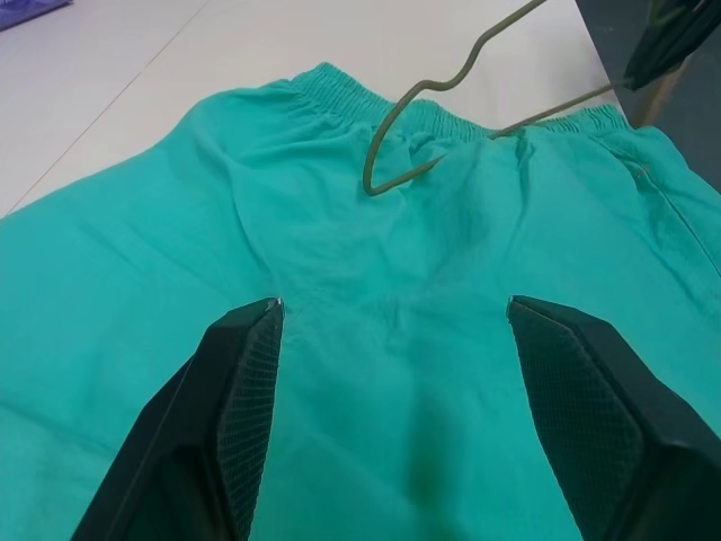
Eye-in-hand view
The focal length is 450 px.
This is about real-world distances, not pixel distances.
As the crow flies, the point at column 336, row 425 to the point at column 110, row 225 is 15.9 centimeters.
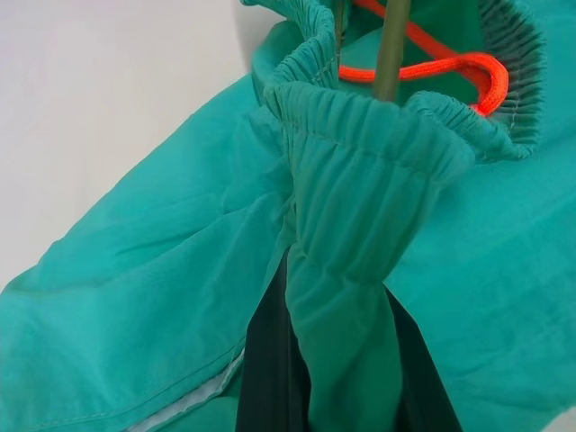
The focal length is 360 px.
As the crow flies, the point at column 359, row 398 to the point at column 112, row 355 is 10.0 centimeters.
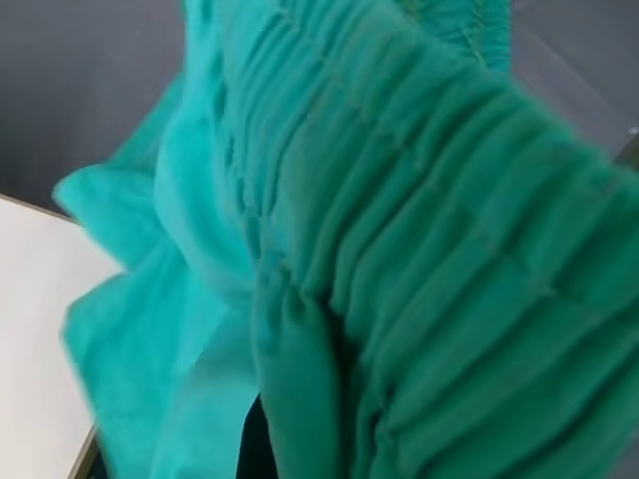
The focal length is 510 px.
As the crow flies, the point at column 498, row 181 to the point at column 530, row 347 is 2.2 centimeters.
